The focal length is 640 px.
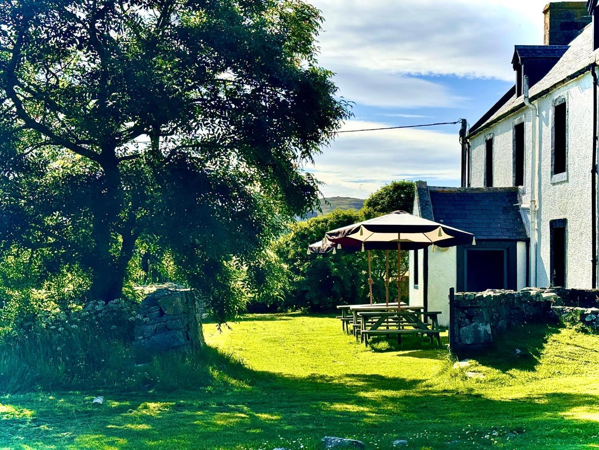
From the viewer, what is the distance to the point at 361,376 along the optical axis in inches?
488

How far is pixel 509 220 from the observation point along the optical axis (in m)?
19.8

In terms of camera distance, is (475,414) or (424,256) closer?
(475,414)

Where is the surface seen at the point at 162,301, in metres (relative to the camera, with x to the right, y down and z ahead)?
(-2.67, 1.48, 12.55)

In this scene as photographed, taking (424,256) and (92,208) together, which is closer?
(92,208)

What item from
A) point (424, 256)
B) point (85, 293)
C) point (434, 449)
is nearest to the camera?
point (434, 449)

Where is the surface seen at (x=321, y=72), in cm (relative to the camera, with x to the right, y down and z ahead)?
(47, -327, 1377)

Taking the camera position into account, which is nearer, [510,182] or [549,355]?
[549,355]

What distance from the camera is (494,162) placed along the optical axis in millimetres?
23016

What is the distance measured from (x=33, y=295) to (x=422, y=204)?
11.4 meters

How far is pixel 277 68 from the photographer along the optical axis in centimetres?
1266

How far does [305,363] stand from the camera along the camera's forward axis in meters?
13.9

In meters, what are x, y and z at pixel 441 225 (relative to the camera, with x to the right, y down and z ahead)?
(3.20, 0.02, 14.52)

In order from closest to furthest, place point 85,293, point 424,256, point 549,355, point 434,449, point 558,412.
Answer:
1. point 434,449
2. point 558,412
3. point 549,355
4. point 85,293
5. point 424,256

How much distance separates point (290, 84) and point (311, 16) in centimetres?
252

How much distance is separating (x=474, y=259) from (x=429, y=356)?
35.9 feet

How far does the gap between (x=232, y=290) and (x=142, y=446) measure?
663cm

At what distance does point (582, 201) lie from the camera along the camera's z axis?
16.3m

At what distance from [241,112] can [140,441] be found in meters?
7.40

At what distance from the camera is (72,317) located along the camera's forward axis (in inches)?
481

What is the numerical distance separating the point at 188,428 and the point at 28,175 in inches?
284

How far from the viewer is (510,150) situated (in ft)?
69.9

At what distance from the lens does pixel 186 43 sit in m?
12.6
